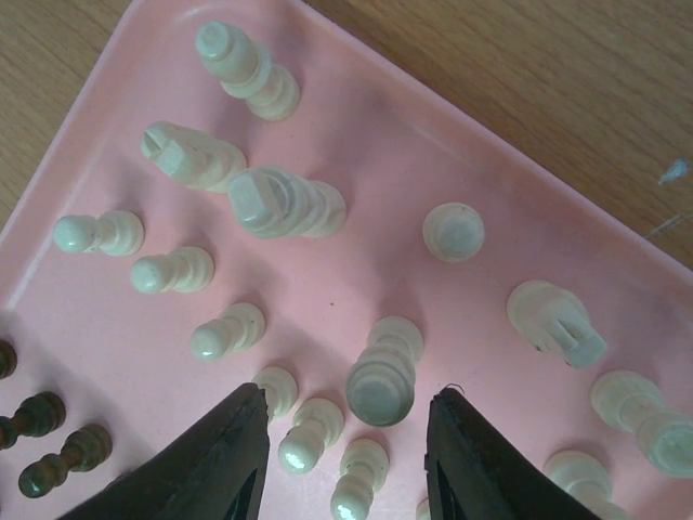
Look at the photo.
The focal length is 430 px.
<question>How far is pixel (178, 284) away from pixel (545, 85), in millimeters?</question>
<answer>126 millimeters</answer>
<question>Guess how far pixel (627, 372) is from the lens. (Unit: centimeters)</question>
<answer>12.0 centimeters</answer>
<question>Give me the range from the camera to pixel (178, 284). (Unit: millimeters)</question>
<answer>133 millimeters</answer>
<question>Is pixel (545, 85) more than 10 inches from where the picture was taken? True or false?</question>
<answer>False</answer>
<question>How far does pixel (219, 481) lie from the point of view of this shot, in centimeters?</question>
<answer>6.4 centimeters</answer>
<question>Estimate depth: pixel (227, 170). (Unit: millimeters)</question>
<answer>130 millimeters</answer>
